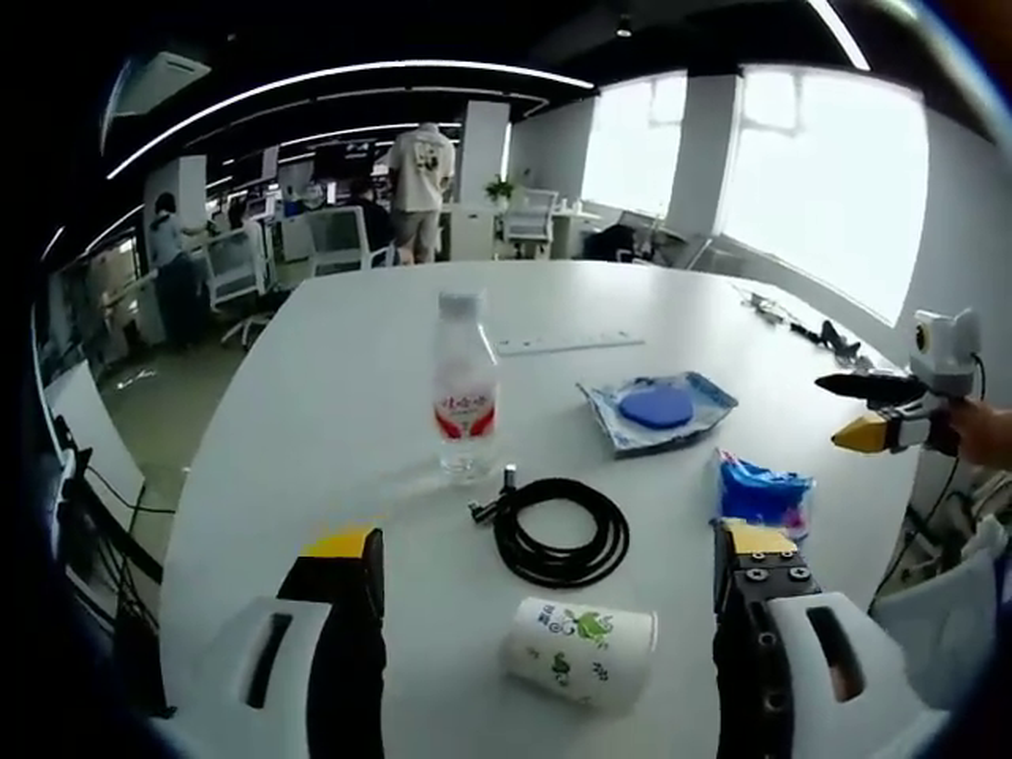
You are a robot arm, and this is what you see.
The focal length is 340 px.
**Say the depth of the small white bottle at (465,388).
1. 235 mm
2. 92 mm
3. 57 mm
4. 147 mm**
1

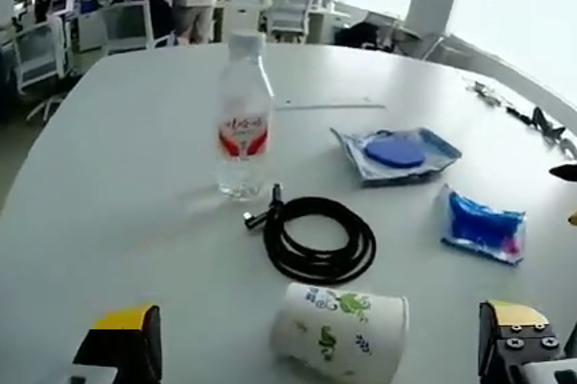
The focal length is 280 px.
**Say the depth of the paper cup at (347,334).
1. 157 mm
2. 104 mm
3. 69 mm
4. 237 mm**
1

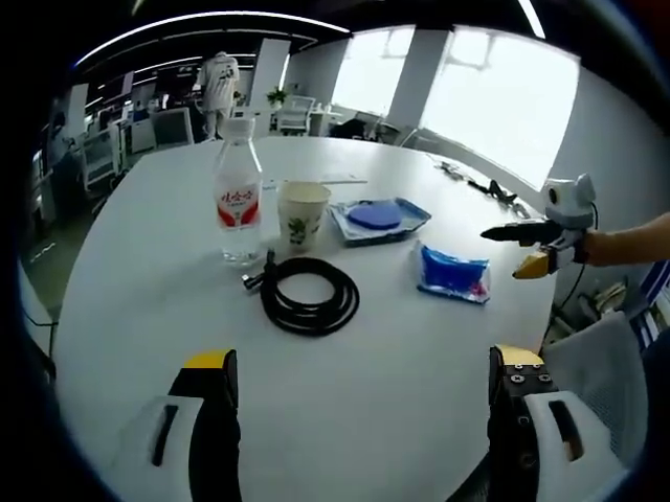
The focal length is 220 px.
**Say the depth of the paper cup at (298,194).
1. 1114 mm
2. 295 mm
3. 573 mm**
2

